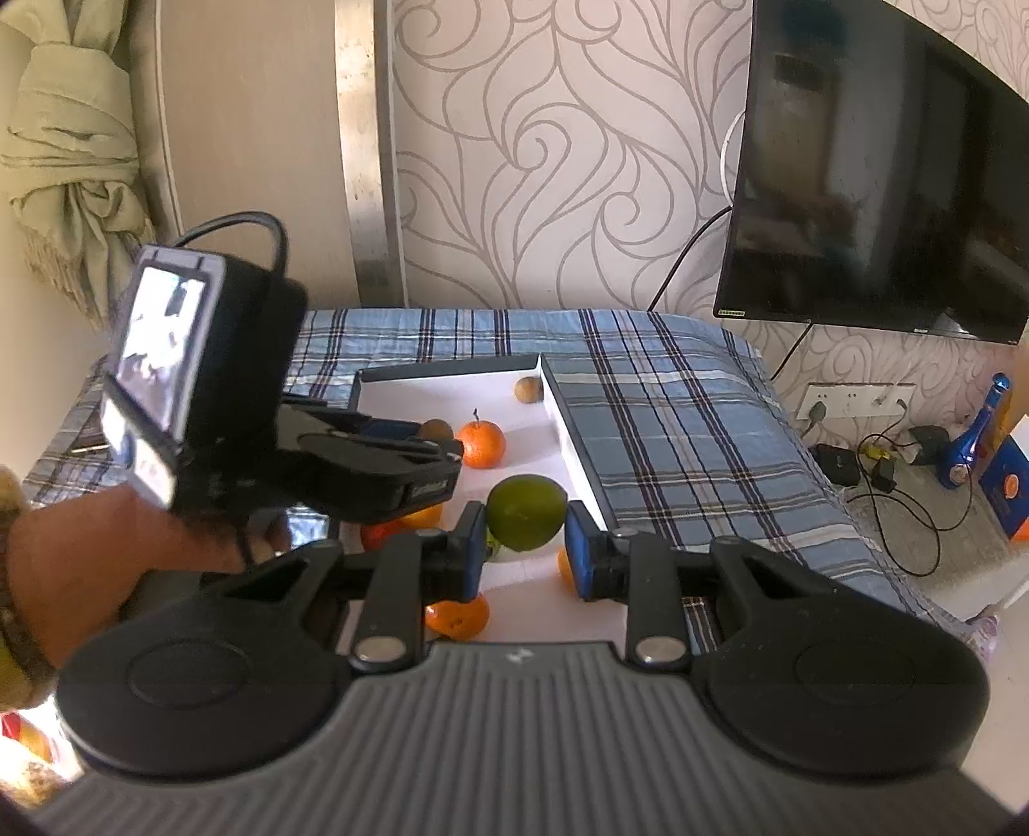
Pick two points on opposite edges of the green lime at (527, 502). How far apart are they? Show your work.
Physical size: about 2.3 cm
Edge pixels: (527, 474), (527, 550)
Apparent size = 550 - 474 = 76 px
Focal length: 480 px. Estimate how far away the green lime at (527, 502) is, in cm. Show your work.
Depth = focal length * physical size / apparent size = 480 * 2.3 / 76 = 14.5 cm
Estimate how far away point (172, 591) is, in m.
0.122
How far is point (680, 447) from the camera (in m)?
0.393
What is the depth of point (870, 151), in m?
0.470
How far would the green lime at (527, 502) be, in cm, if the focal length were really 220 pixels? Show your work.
Depth = focal length * physical size / apparent size = 220 * 2.3 / 76 = 6.7 cm
